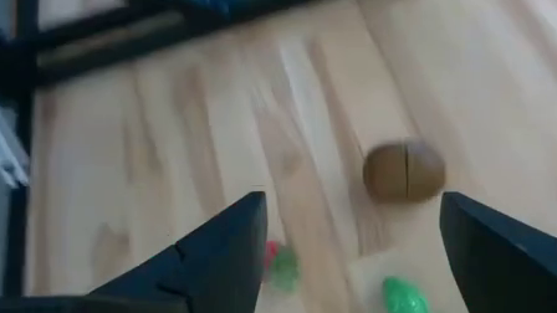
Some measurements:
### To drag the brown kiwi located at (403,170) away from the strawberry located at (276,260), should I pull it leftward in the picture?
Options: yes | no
no

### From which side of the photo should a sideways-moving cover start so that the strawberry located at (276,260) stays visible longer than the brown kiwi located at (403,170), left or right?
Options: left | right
right

